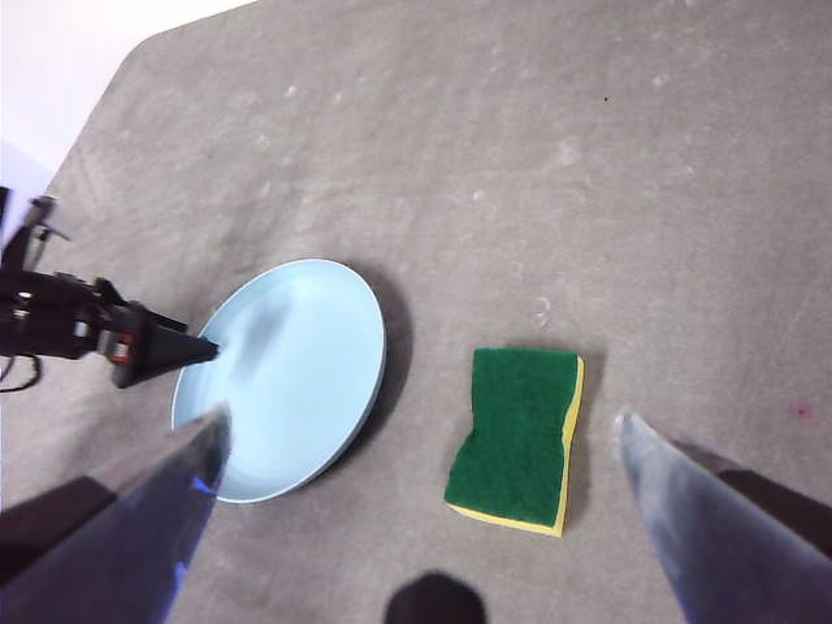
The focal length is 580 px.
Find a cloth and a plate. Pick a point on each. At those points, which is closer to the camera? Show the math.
Cloth: at (519, 436), depth ≈ 33.8 cm
Plate: at (293, 371), depth ≈ 47.6 cm
Compare the depths: 33.8 < 47.6
Closer: cloth
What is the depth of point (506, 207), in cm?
45.9
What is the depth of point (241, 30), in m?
0.795
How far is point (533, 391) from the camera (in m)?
0.346
